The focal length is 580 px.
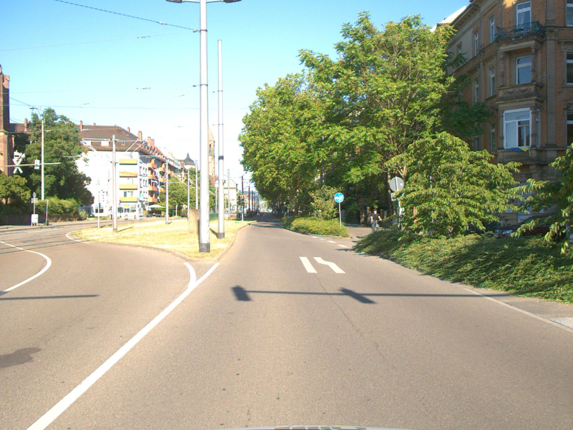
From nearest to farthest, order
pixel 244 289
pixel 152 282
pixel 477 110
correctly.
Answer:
pixel 244 289, pixel 152 282, pixel 477 110

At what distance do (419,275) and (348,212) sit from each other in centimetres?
5356

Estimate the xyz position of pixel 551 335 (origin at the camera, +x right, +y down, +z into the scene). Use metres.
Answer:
(3.48, 1.51, 7.60)

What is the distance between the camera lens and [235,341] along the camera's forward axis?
23.2ft

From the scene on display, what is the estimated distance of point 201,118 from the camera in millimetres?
20065

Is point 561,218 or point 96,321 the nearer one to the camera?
point 96,321

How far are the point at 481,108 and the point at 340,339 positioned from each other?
111ft

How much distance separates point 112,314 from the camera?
890cm

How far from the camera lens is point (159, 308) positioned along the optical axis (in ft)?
30.6

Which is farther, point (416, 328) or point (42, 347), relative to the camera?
point (416, 328)

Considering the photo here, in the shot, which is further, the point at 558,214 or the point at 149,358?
the point at 558,214

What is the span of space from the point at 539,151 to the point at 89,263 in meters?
29.3

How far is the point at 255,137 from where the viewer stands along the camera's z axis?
2835 inches

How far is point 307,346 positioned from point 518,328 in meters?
3.20

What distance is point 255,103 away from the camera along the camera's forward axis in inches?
3010

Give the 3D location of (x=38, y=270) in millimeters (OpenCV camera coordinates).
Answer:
(-6968, 1487, 16301)

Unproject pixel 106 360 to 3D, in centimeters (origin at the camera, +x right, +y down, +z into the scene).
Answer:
(-192, 148, 619)

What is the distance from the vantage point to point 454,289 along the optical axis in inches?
474

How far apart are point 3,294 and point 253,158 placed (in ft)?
215

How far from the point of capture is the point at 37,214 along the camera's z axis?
75234 mm

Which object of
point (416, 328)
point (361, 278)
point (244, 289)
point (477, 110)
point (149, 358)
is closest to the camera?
point (149, 358)

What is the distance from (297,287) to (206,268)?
4.15 metres

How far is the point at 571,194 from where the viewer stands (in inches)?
415
